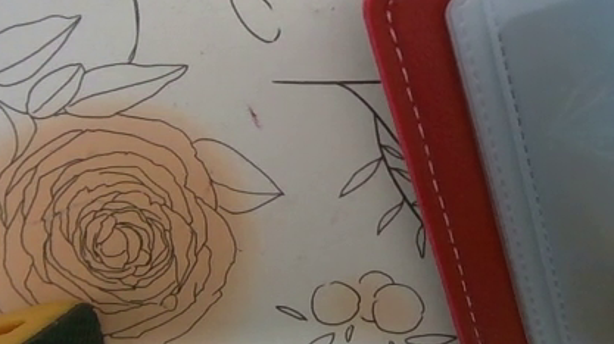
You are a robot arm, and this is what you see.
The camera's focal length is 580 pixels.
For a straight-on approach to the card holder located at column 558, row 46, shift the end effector 2.7 cm to the right and 4.5 cm up.
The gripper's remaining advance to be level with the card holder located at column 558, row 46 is 0.7 cm.
